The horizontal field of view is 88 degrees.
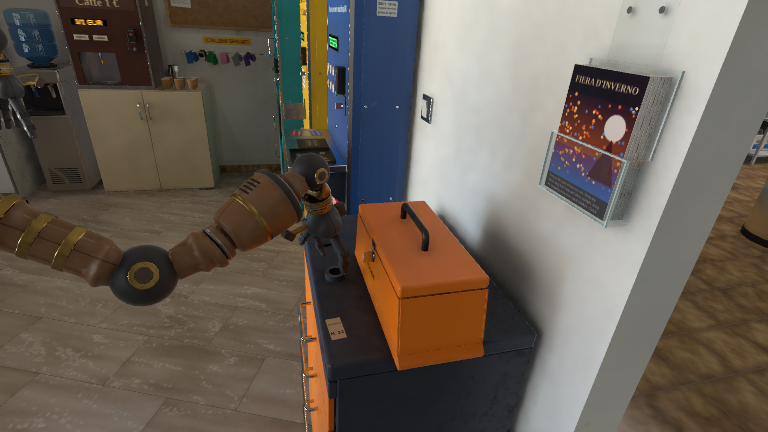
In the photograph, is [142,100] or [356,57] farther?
[142,100]

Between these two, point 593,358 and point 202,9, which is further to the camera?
point 202,9

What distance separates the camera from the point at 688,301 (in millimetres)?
2474

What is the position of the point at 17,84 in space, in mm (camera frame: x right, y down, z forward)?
(-977, -351, 1065)

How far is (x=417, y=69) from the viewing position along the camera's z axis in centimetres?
143.9

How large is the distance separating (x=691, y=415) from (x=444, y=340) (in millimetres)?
1701

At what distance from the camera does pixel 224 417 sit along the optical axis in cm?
159.2

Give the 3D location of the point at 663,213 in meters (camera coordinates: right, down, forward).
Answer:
(0.390, -0.003, 0.557)

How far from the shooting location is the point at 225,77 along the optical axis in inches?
141.84

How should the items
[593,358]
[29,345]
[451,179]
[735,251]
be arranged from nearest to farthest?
1. [593,358]
2. [451,179]
3. [29,345]
4. [735,251]

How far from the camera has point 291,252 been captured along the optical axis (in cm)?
272.0

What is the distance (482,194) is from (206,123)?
9.728 feet

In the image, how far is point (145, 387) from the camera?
1.696 m

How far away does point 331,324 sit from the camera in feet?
2.642

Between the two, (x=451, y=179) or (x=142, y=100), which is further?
(x=142, y=100)

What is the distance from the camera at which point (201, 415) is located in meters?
1.594

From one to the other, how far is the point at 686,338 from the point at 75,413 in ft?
9.576

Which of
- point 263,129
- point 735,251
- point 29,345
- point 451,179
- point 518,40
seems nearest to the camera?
point 518,40

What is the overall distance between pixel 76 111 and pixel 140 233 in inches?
51.24

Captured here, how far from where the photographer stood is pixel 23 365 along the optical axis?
1.761m

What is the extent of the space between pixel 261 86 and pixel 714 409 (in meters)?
3.844

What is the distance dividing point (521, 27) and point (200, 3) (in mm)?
3345

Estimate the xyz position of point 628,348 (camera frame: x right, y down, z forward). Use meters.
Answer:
(0.418, 0.227, 0.683)
